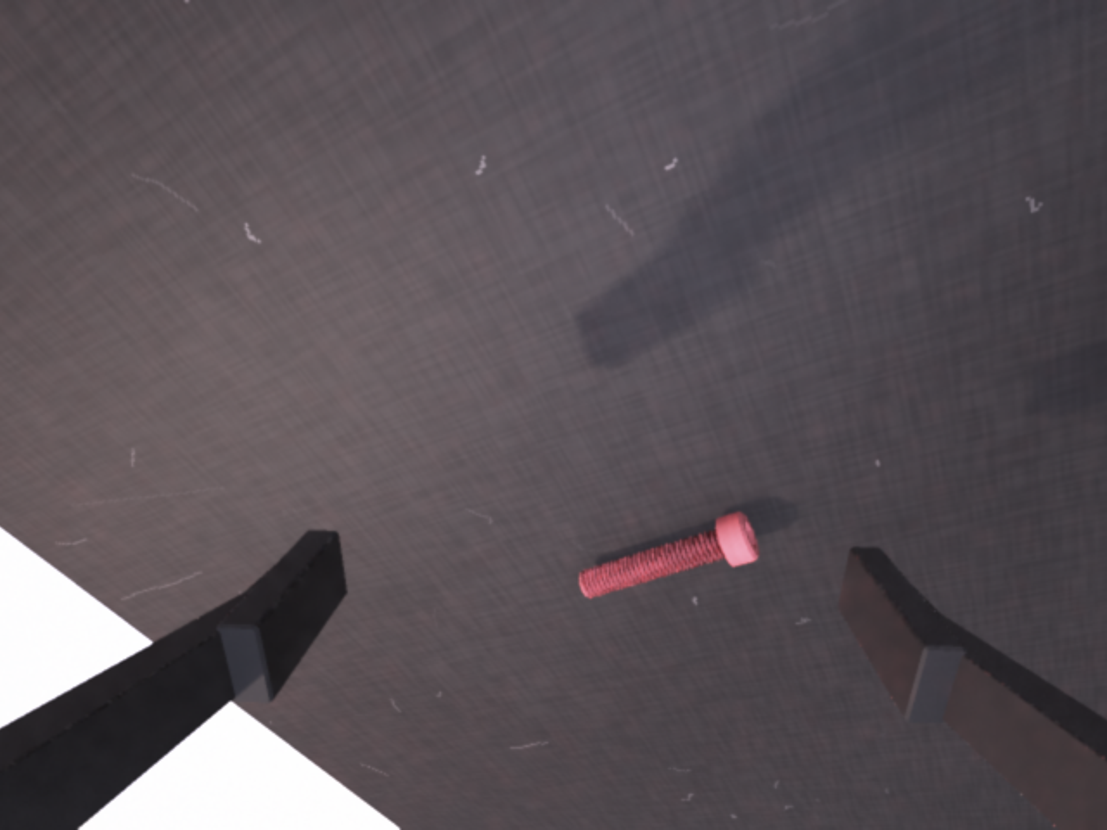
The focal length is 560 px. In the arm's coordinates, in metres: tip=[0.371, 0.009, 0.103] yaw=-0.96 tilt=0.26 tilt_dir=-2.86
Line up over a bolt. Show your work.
Bolt: pixel (675, 557)
Where the gripper would land: (613, 429)
Offset right in the picture ≈ 0.023 m
Offset up in the picture ≈ -0.040 m
Picture right, in the arm's axes = (cos(yaw), sin(yaw)) = (cos(-0.96), sin(-0.96)) = (0.574, -0.819)
Picture up, in the arm's axes = (-sin(yaw), cos(yaw)) = (0.819, 0.574)
Move = offset right × picture right + offset up × picture up = 0.023 × (0.574, -0.819) + (-0.040) × (0.819, 0.574) = (-0.020, -0.042) m
Target = tip + move = (0.371, 0.009) + (-0.020, -0.042) = (0.351, -0.033) m
Length of the move = √((-0.020)² + (-0.042)²) = 0.047 m
Already lined up (within 0.02 m)? 0.047 ≥ 0.02, so no
